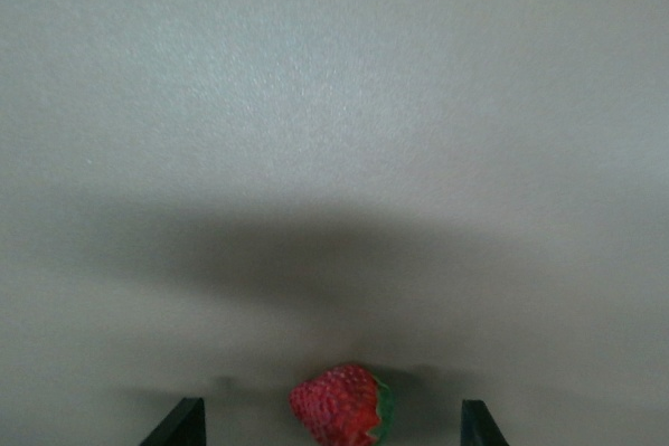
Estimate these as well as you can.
The camera sees the red strawberry at a depth of 5.8 inches.
